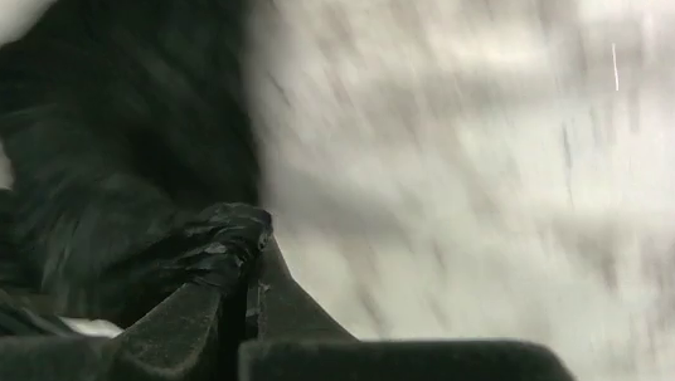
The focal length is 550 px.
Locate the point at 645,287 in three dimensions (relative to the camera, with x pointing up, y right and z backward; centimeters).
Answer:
(-5.1, 16.1, -31.0)

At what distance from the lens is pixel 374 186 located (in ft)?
1.165

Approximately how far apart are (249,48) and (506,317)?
0.786ft

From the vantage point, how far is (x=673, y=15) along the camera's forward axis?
29.6 centimetres

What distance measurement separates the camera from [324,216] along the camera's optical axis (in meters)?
0.368

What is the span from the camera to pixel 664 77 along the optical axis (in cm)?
29.9

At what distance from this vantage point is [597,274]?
31.7 centimetres

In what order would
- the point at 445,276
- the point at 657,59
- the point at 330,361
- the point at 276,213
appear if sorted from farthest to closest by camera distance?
the point at 276,213
the point at 445,276
the point at 657,59
the point at 330,361

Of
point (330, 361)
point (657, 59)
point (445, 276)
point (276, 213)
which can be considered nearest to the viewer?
point (330, 361)

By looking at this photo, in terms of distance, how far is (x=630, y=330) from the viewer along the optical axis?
31.4 cm

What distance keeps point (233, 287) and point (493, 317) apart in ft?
0.878

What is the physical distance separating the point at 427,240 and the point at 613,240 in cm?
9.9

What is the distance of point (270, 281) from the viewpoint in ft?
0.340

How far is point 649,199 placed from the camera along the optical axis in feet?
1.004

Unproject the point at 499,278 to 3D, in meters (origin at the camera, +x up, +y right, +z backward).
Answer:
(-0.051, 0.093, -0.334)

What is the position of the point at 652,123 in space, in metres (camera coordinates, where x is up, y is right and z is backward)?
(0.035, 0.163, -0.303)

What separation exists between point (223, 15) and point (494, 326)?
0.267 meters

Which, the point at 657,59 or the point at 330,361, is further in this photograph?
the point at 657,59

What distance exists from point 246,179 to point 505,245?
0.170 meters

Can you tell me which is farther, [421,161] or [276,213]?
[276,213]

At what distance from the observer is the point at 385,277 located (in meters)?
0.357

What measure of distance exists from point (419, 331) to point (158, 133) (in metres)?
0.212
